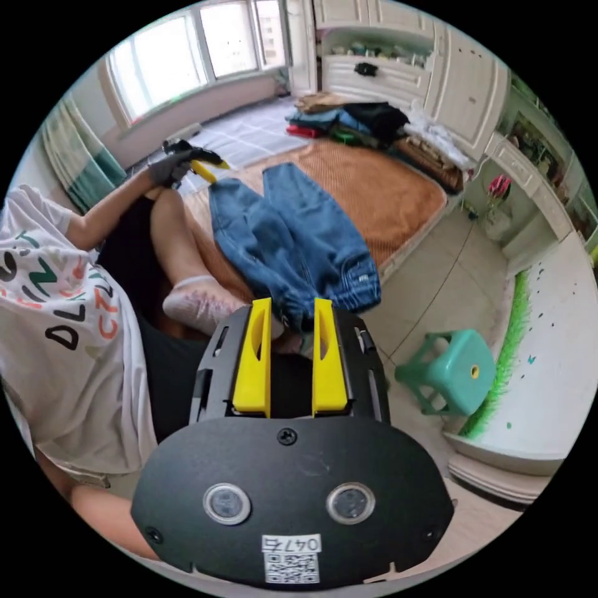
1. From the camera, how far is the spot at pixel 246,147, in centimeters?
68.0 centimeters
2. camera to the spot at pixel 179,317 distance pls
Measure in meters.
0.299 meters
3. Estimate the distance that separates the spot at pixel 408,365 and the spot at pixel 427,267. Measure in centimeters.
69.4 centimeters
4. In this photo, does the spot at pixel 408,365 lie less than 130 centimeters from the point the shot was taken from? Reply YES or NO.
YES
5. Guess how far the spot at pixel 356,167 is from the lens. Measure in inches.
22.4 inches
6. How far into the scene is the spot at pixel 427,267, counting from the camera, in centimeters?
99.1 centimeters
